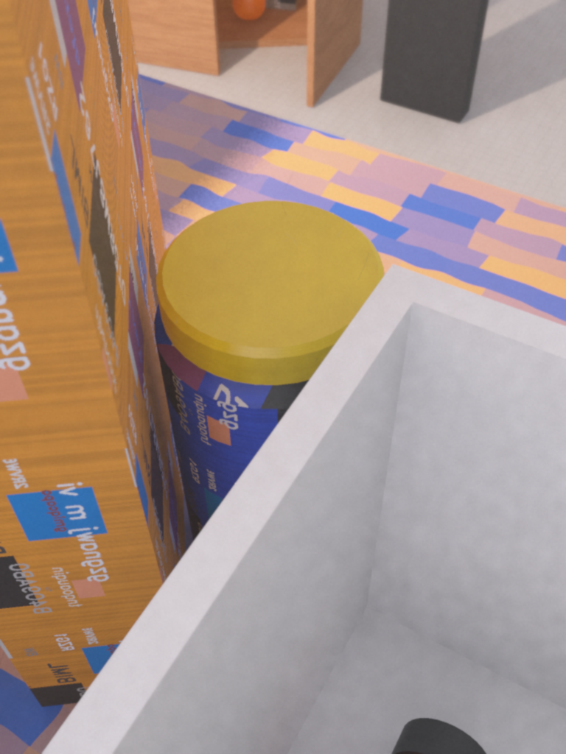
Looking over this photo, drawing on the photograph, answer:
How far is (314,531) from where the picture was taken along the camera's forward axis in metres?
0.20

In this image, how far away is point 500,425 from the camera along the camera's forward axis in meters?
0.21

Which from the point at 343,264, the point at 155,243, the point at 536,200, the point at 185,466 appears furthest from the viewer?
the point at 536,200

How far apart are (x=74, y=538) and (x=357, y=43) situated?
1.79m

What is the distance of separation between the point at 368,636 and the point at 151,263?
16.3 centimetres

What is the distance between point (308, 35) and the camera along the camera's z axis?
1575 millimetres

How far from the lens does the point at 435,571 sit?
28.1 cm

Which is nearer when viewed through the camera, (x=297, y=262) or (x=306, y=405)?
(x=306, y=405)

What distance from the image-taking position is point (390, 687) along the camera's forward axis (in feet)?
1.00

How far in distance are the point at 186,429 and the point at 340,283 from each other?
0.222ft

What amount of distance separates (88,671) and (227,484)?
0.08 meters

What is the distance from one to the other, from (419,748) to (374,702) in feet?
0.16

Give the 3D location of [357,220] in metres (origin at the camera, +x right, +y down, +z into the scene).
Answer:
(0.043, -0.091, 0.483)

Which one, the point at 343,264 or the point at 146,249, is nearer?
the point at 343,264

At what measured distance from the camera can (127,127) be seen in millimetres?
263

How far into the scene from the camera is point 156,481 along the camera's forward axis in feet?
0.83

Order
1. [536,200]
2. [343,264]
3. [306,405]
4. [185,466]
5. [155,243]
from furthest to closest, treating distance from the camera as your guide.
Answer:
1. [536,200]
2. [155,243]
3. [185,466]
4. [343,264]
5. [306,405]

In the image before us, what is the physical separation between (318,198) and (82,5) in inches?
12.61

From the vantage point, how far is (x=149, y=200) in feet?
1.06

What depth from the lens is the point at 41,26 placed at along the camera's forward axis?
0.439ft

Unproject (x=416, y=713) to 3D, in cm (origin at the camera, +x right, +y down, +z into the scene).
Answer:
(4.8, 12.1, 30.0)

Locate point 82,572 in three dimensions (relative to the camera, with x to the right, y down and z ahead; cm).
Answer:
(-5.6, 5.4, 23.2)

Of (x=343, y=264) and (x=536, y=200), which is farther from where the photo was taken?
(x=536, y=200)
